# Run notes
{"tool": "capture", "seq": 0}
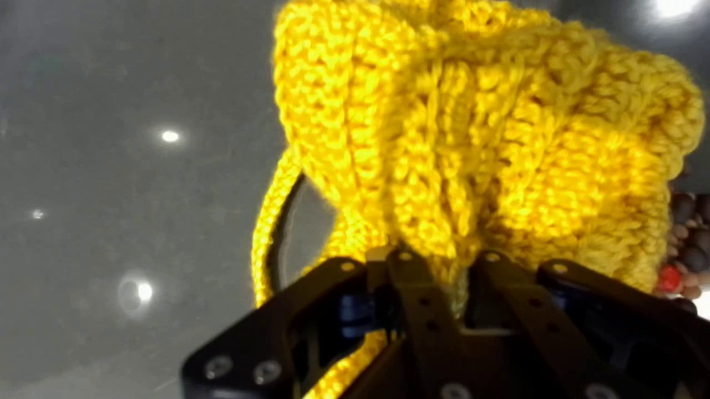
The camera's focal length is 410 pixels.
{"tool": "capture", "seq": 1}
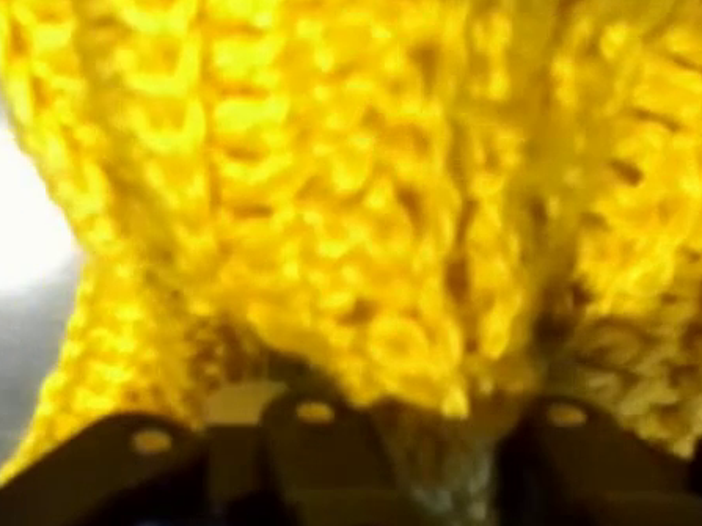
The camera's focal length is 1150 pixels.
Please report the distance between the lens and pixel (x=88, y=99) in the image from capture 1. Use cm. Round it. Pixel (x=88, y=99) in the image from capture 1 sits 13 centimeters from the camera.
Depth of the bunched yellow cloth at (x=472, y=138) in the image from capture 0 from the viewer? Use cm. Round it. The range from the camera to the bunched yellow cloth at (x=472, y=138) in the image from capture 0 is 12 centimeters.
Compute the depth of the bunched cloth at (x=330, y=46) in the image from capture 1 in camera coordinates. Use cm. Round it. The distance between the camera and the bunched cloth at (x=330, y=46) in the image from capture 1 comes out to 13 centimeters.
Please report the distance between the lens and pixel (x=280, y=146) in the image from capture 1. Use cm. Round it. The camera is separated from pixel (x=280, y=146) in the image from capture 1 by 13 centimeters.
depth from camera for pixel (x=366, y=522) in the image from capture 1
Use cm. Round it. The depth at pixel (x=366, y=522) in the image from capture 1 is 10 centimeters.
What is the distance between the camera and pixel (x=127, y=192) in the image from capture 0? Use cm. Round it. Seen from the camera, pixel (x=127, y=192) in the image from capture 0 lies at a depth of 25 centimeters.
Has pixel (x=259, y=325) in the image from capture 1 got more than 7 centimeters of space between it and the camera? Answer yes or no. yes
